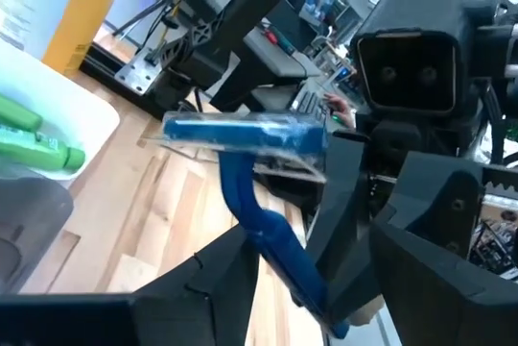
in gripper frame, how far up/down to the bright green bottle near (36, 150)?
Down 0.027 m
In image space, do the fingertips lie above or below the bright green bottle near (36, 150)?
Below
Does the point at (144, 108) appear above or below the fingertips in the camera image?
Above
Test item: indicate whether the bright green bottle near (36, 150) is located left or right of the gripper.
Left
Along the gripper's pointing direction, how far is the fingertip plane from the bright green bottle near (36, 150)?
0.206 m
